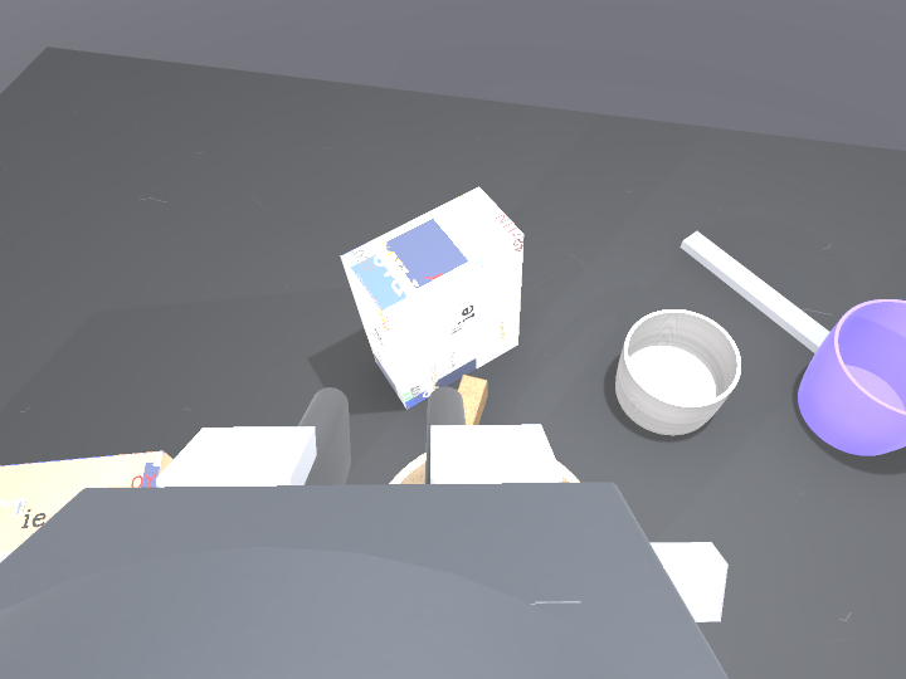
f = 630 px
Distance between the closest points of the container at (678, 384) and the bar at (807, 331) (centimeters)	6.4
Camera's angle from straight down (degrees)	32
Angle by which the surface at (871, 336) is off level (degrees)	85
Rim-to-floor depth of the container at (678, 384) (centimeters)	3.8
